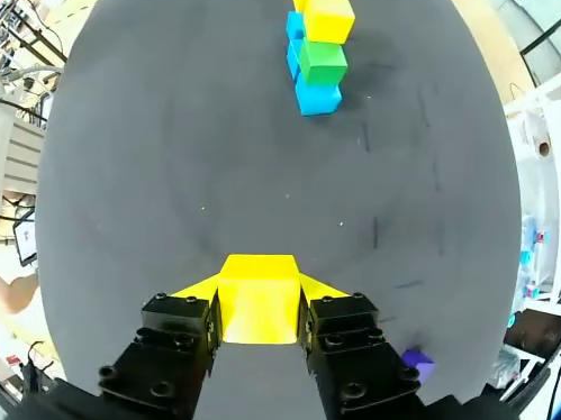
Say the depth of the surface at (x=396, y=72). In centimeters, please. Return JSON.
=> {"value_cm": 21.1}
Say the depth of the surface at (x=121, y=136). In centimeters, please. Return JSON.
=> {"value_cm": 19.0}
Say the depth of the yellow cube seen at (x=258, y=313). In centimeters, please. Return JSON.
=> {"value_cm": 8.5}
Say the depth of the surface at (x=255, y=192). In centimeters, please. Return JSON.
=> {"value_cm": 19.6}
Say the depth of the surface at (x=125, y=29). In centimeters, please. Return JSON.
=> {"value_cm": 19.3}
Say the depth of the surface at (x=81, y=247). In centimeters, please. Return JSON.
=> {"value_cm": 18.2}
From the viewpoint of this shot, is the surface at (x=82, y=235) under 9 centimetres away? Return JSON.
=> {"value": false}
